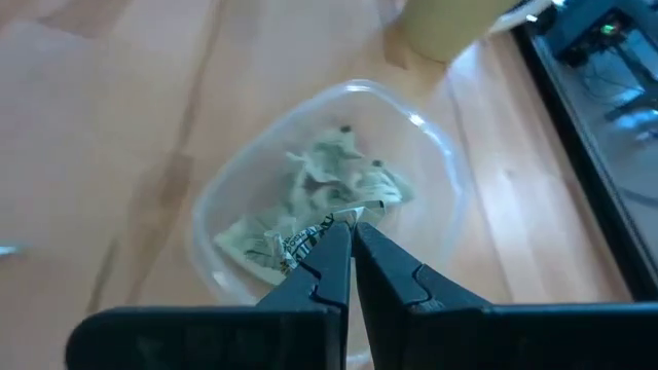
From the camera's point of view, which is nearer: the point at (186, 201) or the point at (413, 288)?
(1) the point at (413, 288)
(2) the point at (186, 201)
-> 1
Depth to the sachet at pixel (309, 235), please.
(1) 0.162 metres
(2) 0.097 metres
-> 1
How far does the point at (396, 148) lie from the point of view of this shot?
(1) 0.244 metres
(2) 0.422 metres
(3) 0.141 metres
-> 1
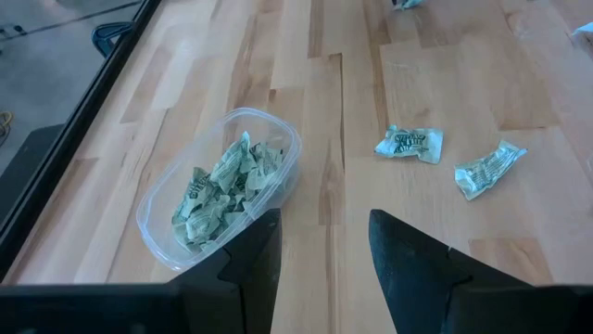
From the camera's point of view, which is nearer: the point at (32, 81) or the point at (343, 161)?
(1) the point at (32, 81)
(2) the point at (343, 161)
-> 2
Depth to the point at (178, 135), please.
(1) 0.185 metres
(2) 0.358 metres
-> 2
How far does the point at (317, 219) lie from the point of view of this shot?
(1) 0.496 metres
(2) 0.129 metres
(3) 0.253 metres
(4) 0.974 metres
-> 3
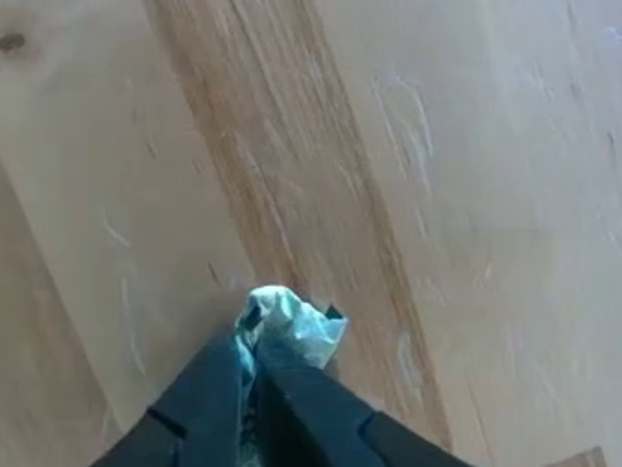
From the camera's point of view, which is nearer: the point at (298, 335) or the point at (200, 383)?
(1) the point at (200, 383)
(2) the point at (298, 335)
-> 1
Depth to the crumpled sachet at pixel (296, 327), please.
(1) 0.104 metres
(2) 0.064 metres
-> 1
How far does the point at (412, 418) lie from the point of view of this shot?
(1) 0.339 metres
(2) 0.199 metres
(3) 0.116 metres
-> 3
